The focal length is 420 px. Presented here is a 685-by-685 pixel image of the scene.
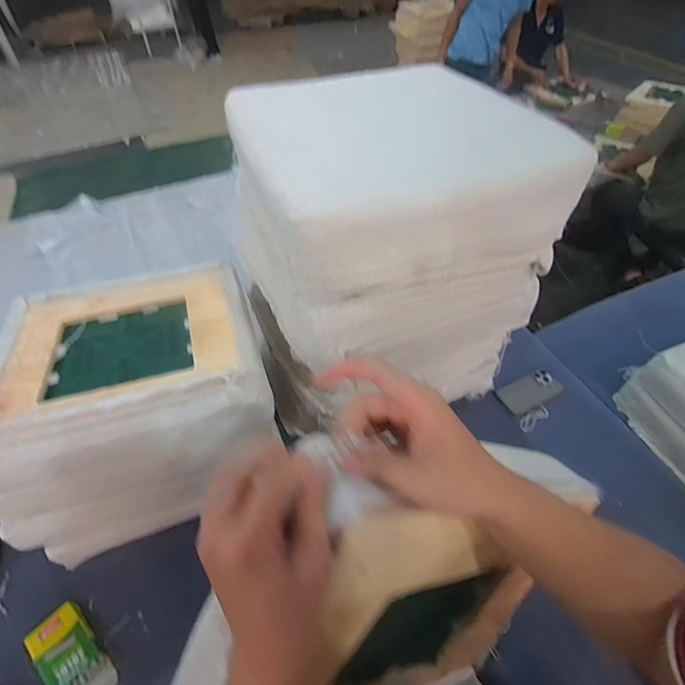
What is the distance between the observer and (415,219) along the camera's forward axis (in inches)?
21.08

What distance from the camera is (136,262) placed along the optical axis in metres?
1.78

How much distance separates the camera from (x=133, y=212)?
2.03 m

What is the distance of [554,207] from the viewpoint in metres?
0.63

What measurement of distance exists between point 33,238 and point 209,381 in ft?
5.93

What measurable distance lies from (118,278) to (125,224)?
0.42 m

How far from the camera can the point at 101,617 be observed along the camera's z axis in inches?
30.53

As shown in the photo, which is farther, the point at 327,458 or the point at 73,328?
the point at 73,328

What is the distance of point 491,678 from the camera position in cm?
69.1

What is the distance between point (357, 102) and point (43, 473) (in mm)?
802

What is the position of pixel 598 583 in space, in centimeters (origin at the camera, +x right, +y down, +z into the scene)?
(22.7, 21.3, 37.3)

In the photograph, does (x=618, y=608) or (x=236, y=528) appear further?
(x=618, y=608)

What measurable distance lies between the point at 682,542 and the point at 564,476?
1.762ft

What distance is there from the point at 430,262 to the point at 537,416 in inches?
24.92

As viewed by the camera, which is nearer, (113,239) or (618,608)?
(618,608)

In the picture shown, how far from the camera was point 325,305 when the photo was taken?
60.2cm

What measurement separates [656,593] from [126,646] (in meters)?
0.82

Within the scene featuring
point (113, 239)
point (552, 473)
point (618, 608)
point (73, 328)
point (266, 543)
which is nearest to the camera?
point (266, 543)

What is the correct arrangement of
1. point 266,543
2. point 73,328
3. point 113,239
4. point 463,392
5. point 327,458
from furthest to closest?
point 113,239 > point 463,392 > point 73,328 > point 327,458 > point 266,543

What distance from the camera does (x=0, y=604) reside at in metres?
0.78

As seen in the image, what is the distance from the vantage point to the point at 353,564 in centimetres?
31.9

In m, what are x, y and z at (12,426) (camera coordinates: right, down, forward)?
(-0.473, 0.120, 0.604)

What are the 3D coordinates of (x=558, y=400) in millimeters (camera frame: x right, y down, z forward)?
(533, 144, 1043)
